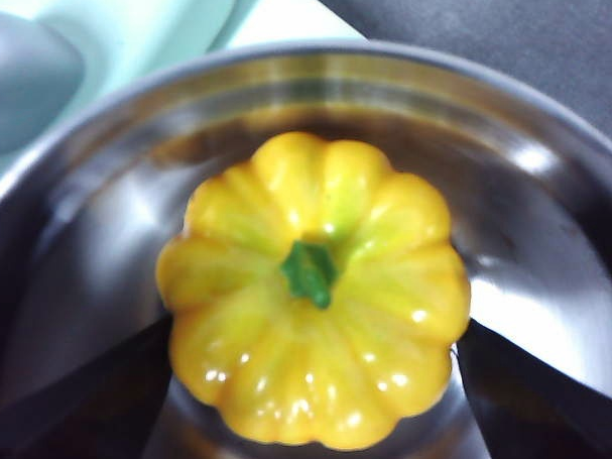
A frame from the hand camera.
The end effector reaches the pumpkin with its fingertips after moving 2 mm to the left, 25 mm up and 24 mm back.
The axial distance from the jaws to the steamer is 26 mm.
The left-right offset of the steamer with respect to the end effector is 75 mm to the right.
